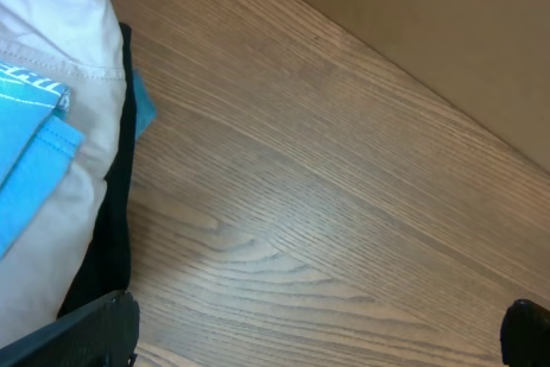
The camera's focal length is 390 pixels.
Horizontal alignment with the blue cloth located at (30, 185) requires moving which way, left or right?
left
Horizontal alignment with the dark cloth located at (103, 272) requires moving which way, left or right?
left
Looking down the gripper's axis, how far ahead of the tips is the dark cloth located at (103, 272)?
about 0.151 m
Is the blue cloth located at (30, 185) beyond where the jaws end up after a 0.05 m advance along their pointing direction?
yep
